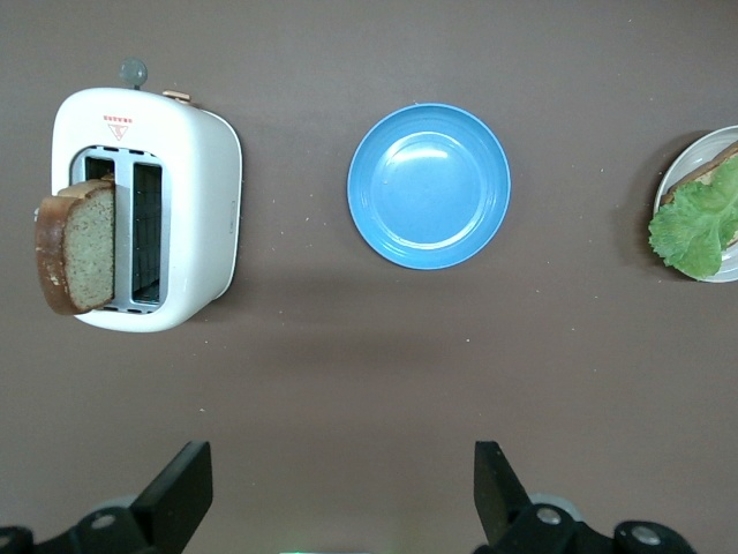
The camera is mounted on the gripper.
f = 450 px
Prompt: The blue plate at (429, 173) — how far ahead of the fingertips along the approach axis? In m, please. Roughly is fine. Format: JSON
Response: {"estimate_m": 0.41}

Prompt: Lateral offset direction of the blue plate relative to the TCP: left or right? Format: JSON
Response: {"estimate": "right"}

Prompt: Compute the distance along the gripper's forward axis from the finger tips to the toaster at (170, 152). In m, please. Roughly is fine. Format: JSON
Response: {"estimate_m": 0.24}

Prompt: Lining up with the bread slice at (75, 222) — what's the left/right and up/down move for the gripper? In m, please. Roughly is fine. Format: JSON Use signs: + is right and down.
Response: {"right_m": -0.22, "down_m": -0.09}

Prompt: In the eye-in-hand camera, how far vertically is the blue plate from the gripper's approach line? In m, please. Roughly is fine. Format: JSON Positive means down.
Response: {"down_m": -0.16}

Prompt: The toaster on the left side of the tool? Format: JSON
Response: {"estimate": true}

Prompt: Which direction along the image's vertical axis must the gripper shift to point at the toaster? Format: JSON
Response: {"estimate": "up"}

